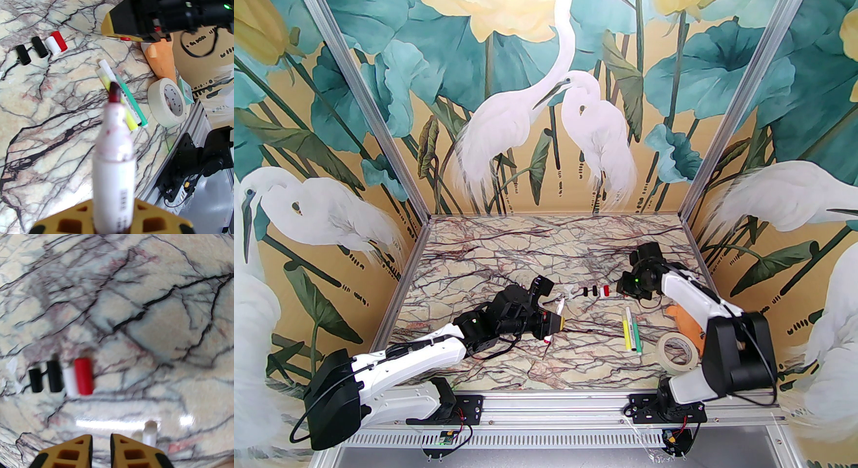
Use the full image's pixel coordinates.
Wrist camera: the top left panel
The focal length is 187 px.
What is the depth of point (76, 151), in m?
0.264
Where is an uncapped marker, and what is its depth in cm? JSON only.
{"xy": [114, 144], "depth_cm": 5.5}
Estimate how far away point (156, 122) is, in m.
0.407
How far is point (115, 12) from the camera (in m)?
0.231
